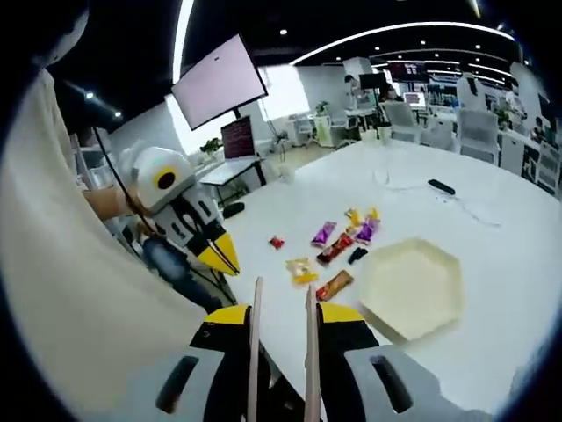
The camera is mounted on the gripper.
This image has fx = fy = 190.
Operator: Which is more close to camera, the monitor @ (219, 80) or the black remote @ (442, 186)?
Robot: black remote
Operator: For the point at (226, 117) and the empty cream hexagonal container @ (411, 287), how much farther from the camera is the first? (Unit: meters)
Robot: 3.69
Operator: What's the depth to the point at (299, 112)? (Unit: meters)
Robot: 4.60
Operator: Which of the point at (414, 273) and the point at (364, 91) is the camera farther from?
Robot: point at (364, 91)
